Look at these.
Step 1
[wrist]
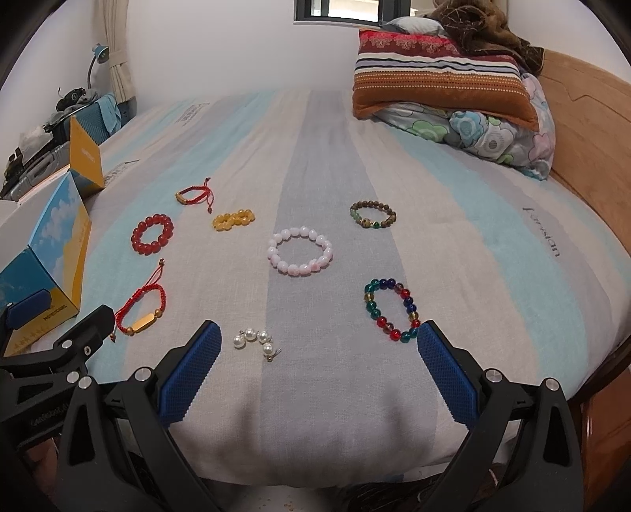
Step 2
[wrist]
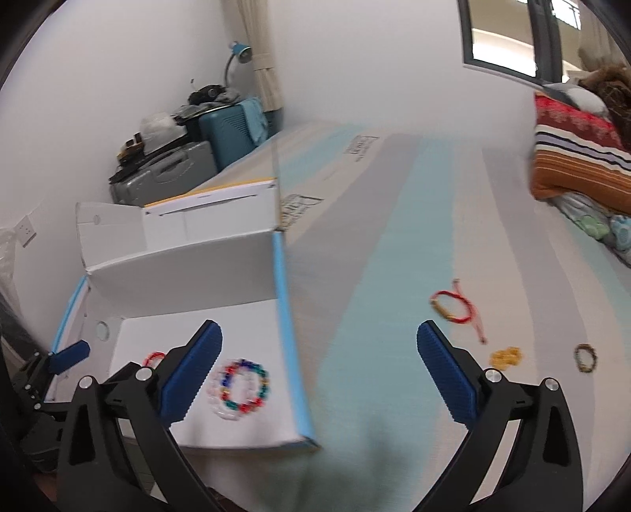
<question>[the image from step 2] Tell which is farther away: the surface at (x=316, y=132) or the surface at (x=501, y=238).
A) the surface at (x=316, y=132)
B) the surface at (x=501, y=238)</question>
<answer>A</answer>
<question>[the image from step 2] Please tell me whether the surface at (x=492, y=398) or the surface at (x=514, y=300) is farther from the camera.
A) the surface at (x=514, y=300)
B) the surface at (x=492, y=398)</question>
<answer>A</answer>
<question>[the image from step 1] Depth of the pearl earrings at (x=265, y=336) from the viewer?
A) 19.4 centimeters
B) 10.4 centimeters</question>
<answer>A</answer>
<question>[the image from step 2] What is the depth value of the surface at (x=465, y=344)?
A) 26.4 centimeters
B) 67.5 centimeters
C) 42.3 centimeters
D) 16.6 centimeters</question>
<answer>A</answer>
